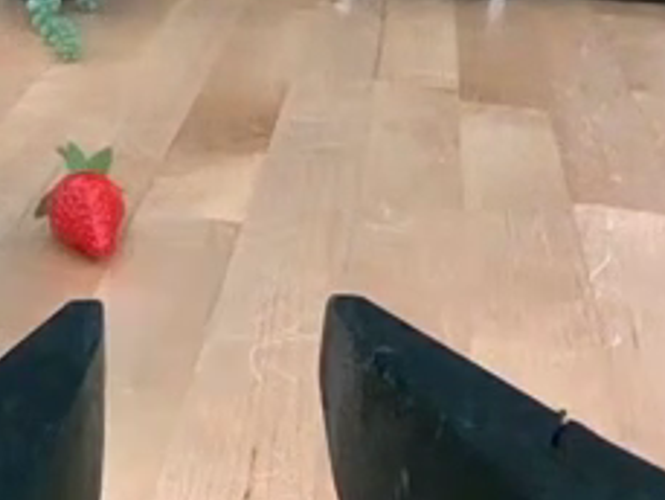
Q1. please estimate depth for the spot at pixel column 172, row 94
[a] 32.2 centimetres [b] 50.9 centimetres [c] 20.4 centimetres
A1. b

Q2. Give me the direct distance from the spot at pixel column 535, row 489 to the spot at pixel column 184, row 495.
[a] 22.2 centimetres [b] 46.8 centimetres [c] 10.6 centimetres [d] 98.5 centimetres
A2. a

Q3. For this image, determine the depth of the spot at pixel column 184, row 495.
[a] 49.1 centimetres [b] 27.8 centimetres [c] 86.7 centimetres
A3. b

Q4. Tell me the distance between the camera and the spot at pixel column 535, row 489.
[a] 7.0 centimetres [b] 3.7 centimetres
A4. a

Q5. Nearer to camera: the spot at pixel column 47, row 33, or the spot at pixel column 454, row 13?
[a] the spot at pixel column 454, row 13 [b] the spot at pixel column 47, row 33
A5. b

Q6. The spot at pixel column 347, row 132 — depth?
[a] 49.0 centimetres [b] 29.6 centimetres
A6. a

Q7. Depth to the spot at pixel column 593, row 120, please.
[a] 52.6 centimetres [b] 33.7 centimetres
A7. a

